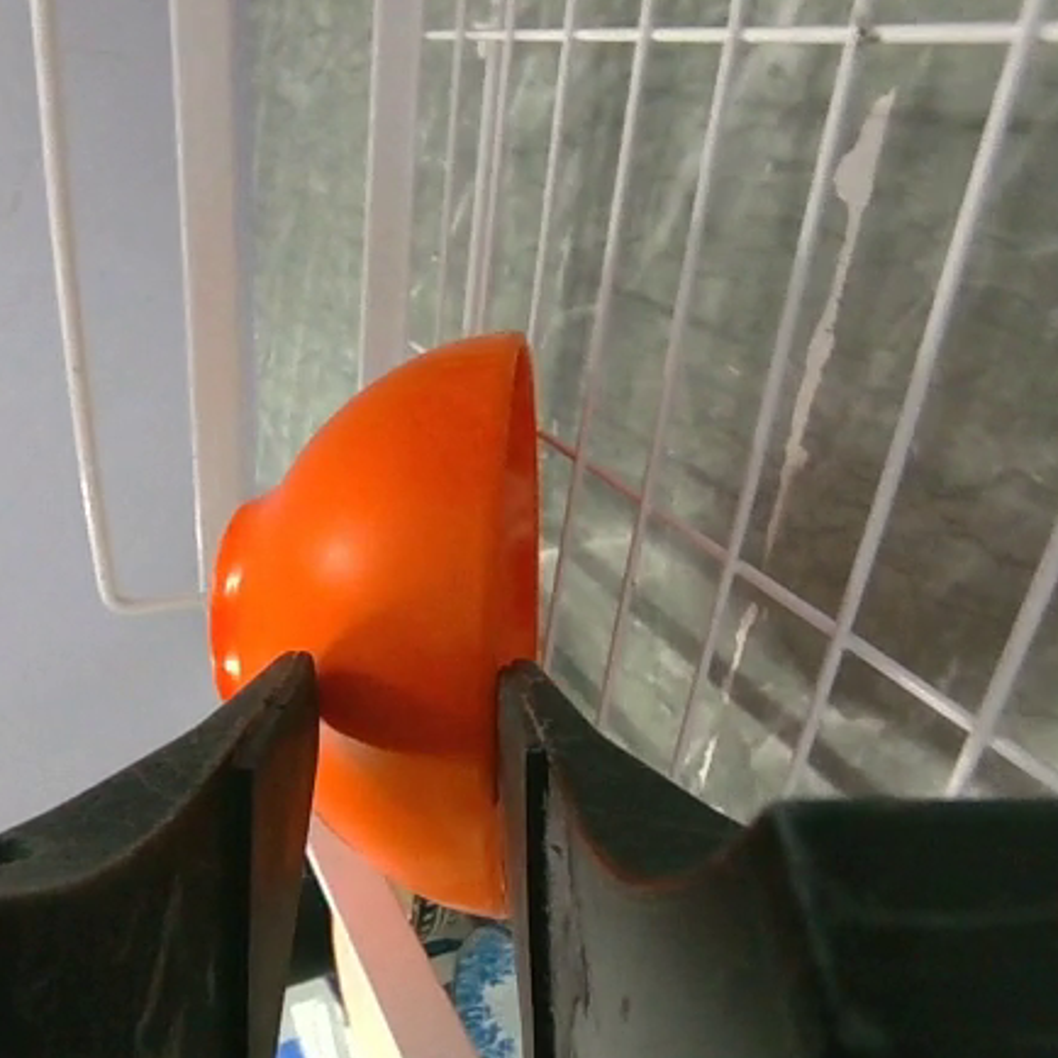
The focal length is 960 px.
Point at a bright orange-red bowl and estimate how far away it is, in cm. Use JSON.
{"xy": [386, 561], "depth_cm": 14.5}
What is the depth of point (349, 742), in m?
0.147
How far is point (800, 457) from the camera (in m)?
0.213
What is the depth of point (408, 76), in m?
0.262
